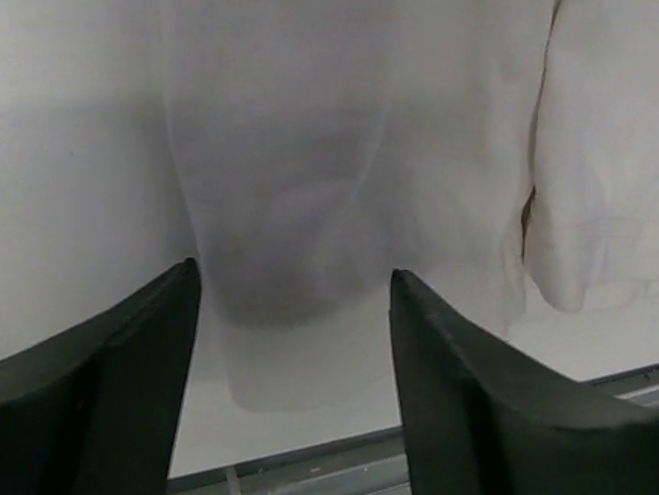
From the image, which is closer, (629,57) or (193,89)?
(193,89)

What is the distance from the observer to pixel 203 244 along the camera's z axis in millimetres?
167

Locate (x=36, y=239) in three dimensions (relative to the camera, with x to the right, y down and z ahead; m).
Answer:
(-0.074, -0.002, 0.150)

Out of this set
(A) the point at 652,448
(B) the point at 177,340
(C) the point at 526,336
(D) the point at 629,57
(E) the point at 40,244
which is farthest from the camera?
(C) the point at 526,336

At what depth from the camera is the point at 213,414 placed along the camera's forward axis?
0.663 ft

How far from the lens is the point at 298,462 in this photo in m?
0.23

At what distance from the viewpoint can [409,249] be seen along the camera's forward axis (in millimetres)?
194

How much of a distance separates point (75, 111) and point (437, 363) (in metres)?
0.10

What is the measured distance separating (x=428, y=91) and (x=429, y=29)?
1.7 centimetres

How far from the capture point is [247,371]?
19.7cm

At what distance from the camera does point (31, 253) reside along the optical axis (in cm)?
15.1

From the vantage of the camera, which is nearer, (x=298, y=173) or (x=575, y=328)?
(x=298, y=173)

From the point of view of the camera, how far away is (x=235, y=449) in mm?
215

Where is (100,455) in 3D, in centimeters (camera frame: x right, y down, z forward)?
(-3.2, 2.9, 8.4)

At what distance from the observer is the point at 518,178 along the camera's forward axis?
0.637ft

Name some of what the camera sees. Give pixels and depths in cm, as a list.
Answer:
- cream cloth (334, 66): 15.3 cm

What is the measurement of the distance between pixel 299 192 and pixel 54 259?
0.07 m

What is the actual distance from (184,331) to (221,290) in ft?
0.15
